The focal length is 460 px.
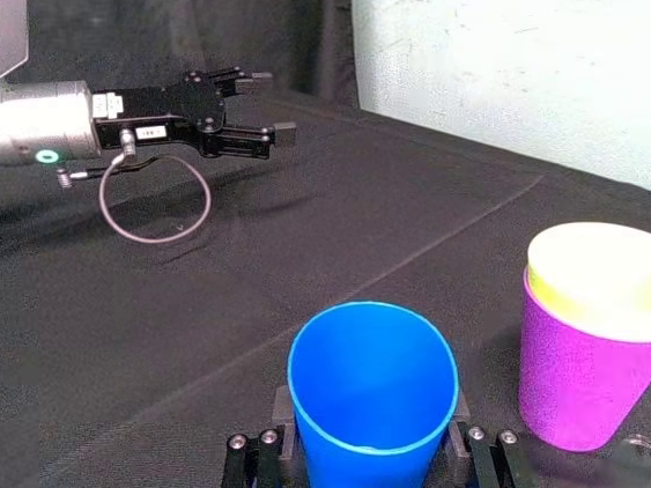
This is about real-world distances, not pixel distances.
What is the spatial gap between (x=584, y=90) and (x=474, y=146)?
0.283 metres

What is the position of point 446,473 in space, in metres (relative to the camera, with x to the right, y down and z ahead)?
(0.055, 0.104, 0.199)

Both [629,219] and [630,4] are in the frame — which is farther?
[630,4]

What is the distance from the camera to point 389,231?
0.391 meters

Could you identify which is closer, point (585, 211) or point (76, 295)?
point (76, 295)

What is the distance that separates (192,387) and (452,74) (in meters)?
0.798

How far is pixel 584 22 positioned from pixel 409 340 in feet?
2.244

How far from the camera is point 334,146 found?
574 mm

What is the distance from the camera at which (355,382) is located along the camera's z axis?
18.5 cm

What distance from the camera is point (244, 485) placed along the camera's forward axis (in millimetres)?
143

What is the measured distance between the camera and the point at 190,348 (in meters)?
0.289

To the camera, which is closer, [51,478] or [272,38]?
[51,478]

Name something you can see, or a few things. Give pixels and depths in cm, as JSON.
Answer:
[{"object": "blue cup", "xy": [372, 406], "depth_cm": 18.9}]

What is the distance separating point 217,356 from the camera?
0.281 metres

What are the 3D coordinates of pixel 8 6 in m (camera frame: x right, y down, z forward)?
(-0.187, -0.141, 0.280)

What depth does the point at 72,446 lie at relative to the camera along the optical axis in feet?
0.766

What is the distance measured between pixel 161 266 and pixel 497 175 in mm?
338

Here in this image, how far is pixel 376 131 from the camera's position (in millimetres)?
609
